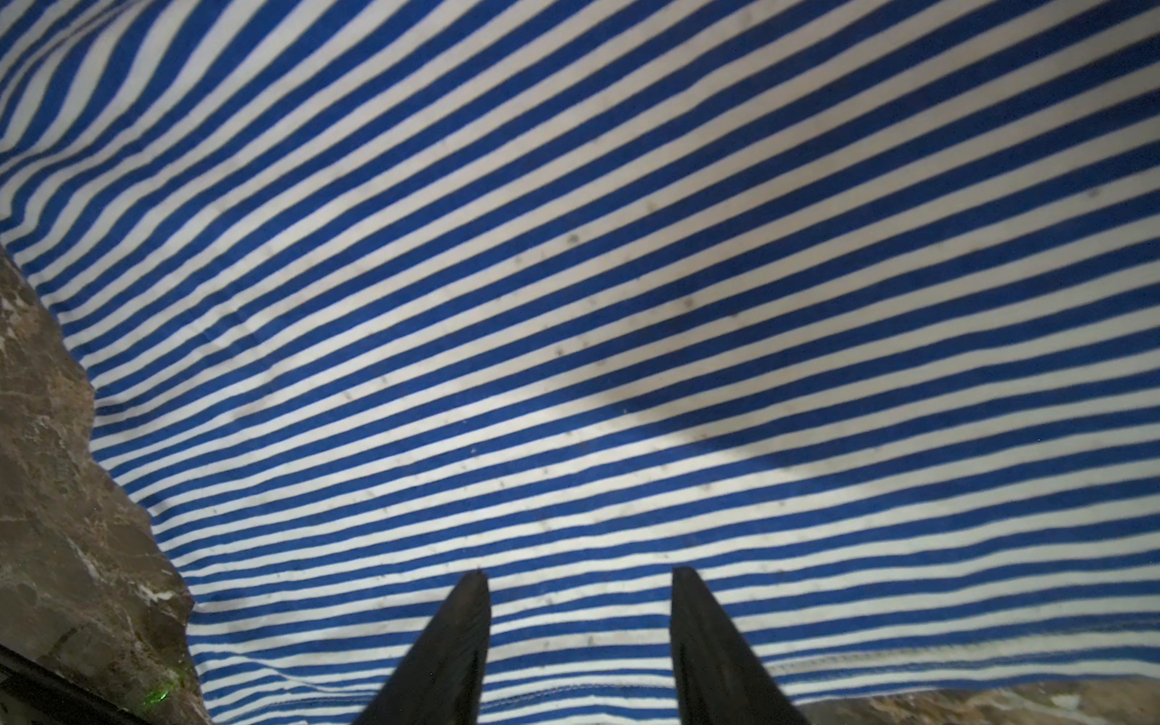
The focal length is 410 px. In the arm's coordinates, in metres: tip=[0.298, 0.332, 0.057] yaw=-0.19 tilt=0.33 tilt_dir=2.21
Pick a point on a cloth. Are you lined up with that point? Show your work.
Cloth: pixel (570, 295)
Spot straight below the gripper: (614, 488)
Offset right in the picture ≈ -0.015 m
Offset up in the picture ≈ 0.060 m
Picture right, in the arm's axes = (cos(yaw), sin(yaw)) = (cos(-0.19), sin(-0.19)) = (0.982, -0.189)
Picture up, in the arm's axes = (-sin(yaw), cos(yaw)) = (0.189, 0.982)
Move = offset right × picture right + offset up × picture up = -0.015 × (0.982, -0.189) + 0.060 × (0.189, 0.982) = (-0.003, 0.062) m
New position = tip + move = (0.298, 0.332) + (-0.003, 0.062) = (0.295, 0.394) m
Distance to move = √((-0.003)² + 0.062²) = 0.062 m
Lined up (within 0.02 m)? 0.062 ≥ 0.02, so no
